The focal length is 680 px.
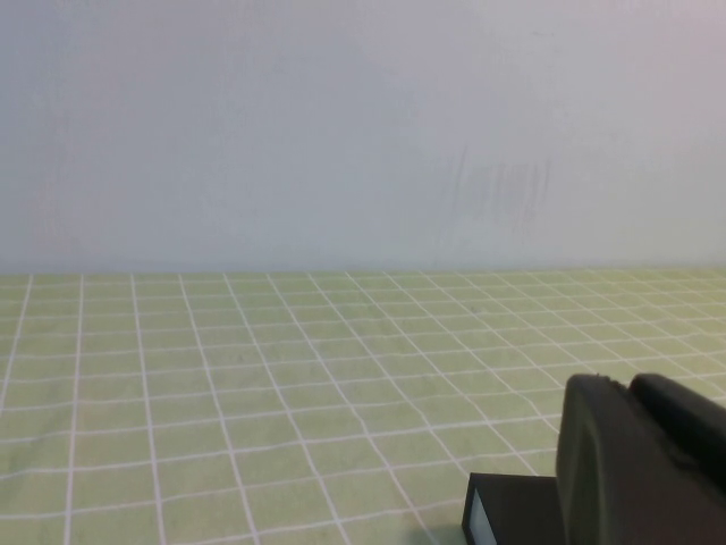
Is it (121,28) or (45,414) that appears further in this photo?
(121,28)

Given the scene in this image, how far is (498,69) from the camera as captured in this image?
894 mm

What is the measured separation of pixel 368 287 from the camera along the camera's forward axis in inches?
34.93

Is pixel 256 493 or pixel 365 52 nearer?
pixel 256 493

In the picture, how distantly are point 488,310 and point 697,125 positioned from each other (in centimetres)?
47.2

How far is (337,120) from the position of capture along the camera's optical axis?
0.852 m

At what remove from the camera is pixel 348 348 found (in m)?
0.704

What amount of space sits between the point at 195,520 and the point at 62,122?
507mm

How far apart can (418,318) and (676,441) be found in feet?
2.338

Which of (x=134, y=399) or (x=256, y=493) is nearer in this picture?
(x=256, y=493)

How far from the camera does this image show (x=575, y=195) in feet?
3.317

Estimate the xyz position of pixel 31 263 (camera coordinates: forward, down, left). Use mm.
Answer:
(804, -21, 381)

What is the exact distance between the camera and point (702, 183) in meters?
1.075

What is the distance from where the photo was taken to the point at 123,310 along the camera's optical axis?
0.739m

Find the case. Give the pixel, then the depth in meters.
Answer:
(511, 513), 0.365 meters

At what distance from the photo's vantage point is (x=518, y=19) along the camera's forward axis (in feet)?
2.872

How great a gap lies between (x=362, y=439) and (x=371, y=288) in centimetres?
36.1

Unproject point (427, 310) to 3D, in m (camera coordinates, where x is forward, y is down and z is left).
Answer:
(0.828, 0.035, -0.083)
